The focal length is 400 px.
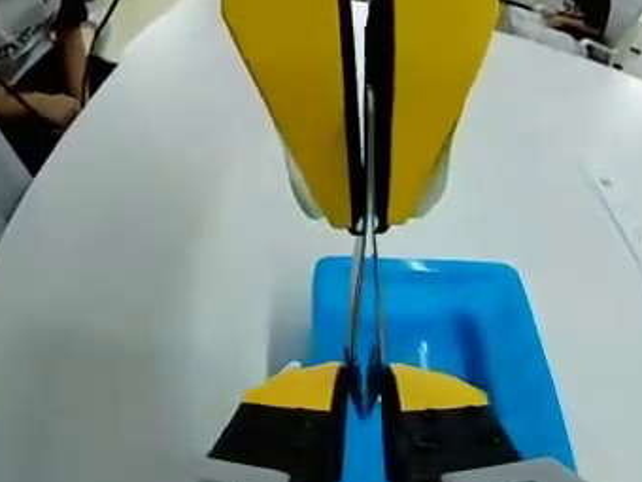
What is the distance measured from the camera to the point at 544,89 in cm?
53.0

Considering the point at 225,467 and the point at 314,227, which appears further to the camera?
the point at 314,227

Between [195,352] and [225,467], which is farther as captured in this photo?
[195,352]

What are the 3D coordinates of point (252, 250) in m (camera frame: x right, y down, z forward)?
(-0.048, 0.007, 0.275)

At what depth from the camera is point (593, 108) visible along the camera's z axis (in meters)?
0.523

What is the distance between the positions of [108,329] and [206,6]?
1.845 feet

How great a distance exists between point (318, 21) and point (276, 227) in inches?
9.23

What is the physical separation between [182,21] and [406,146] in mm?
591

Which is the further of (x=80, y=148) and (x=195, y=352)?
(x=80, y=148)

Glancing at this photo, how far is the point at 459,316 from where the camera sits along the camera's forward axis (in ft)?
0.821

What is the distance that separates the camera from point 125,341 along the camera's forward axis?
21.8 cm

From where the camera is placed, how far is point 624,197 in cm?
37.4

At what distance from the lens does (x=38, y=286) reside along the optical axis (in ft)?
0.741

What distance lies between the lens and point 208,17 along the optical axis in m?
0.532

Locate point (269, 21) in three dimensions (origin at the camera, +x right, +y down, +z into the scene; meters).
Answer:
(-0.010, -0.036, 0.060)

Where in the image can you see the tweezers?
(359, 292)

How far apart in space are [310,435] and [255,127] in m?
0.327

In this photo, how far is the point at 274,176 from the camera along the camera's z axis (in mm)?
324
